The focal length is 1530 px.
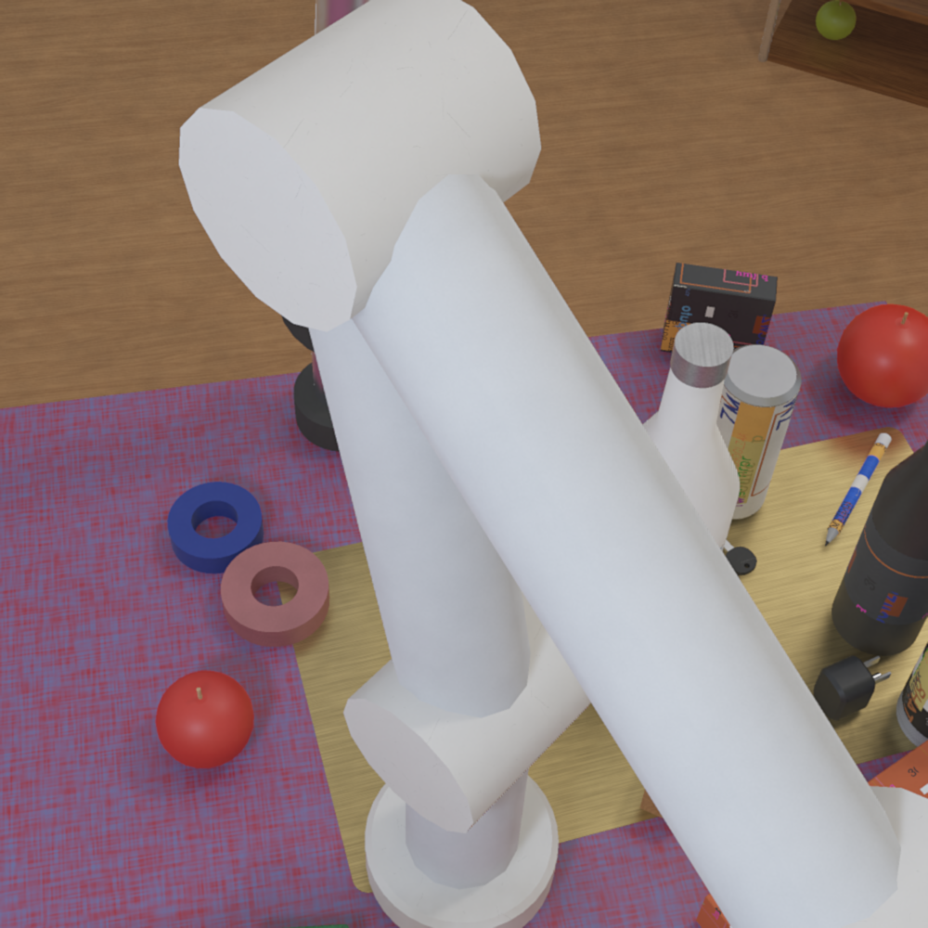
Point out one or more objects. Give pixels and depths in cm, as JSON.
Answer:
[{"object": "can", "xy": [756, 418], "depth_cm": 99.2}, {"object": "charger", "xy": [846, 687], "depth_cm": 96.6}]

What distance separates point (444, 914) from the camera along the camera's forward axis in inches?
34.28

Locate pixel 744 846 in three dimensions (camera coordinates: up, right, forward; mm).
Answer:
(-127, 93, 509)

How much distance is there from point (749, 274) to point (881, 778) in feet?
1.288

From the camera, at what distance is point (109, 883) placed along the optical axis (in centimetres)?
91.3

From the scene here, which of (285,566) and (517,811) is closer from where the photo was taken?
(517,811)

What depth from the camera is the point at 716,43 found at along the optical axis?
292.9 centimetres

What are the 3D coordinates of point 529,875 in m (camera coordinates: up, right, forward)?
(-0.238, 0.038, 0.886)

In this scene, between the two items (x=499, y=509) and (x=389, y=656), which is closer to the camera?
(x=499, y=509)

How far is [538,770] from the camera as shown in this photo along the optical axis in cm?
96.5

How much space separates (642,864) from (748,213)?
188.3cm

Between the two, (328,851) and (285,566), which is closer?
(328,851)

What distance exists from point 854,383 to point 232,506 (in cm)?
46.1

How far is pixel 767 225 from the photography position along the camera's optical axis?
8.628 feet

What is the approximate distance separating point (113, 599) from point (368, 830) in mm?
255

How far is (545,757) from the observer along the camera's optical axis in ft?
3.184

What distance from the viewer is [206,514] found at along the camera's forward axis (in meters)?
1.071

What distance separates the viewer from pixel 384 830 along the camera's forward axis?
90.1 centimetres
